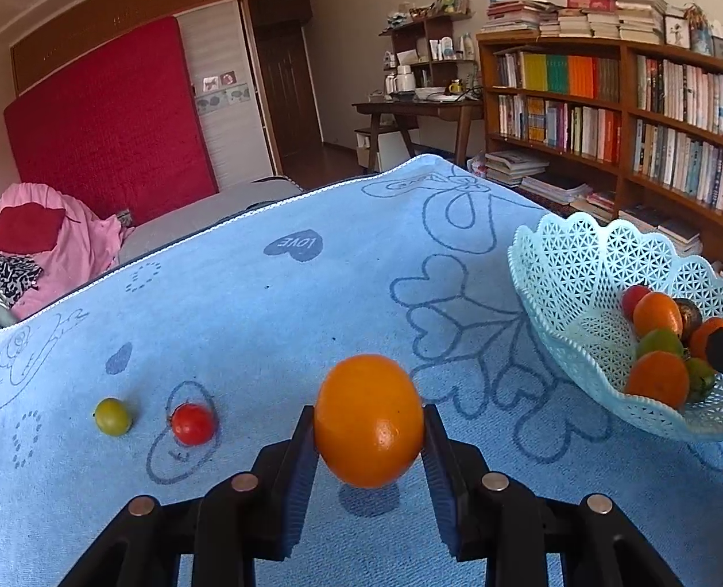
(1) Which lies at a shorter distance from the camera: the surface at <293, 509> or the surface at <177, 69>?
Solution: Should be the surface at <293, 509>.
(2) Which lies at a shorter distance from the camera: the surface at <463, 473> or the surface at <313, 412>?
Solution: Should be the surface at <463, 473>.
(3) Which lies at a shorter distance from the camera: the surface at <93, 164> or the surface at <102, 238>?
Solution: Should be the surface at <102, 238>.
